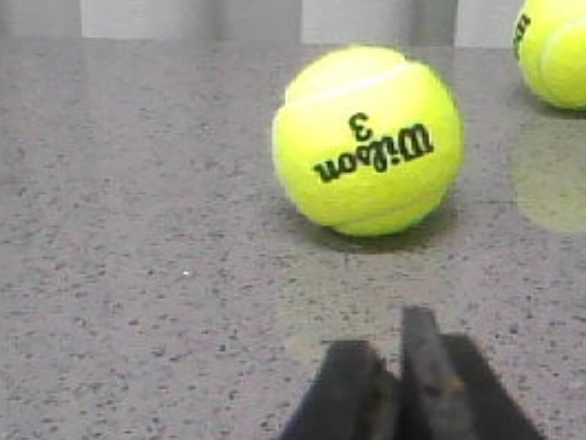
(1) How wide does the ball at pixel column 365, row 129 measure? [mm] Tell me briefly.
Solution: Edge to edge, the ball at pixel column 365, row 129 spans 66 mm.
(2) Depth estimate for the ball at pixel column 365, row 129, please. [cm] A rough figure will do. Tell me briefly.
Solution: The ball at pixel column 365, row 129 lies at roughly 36 cm from the camera.
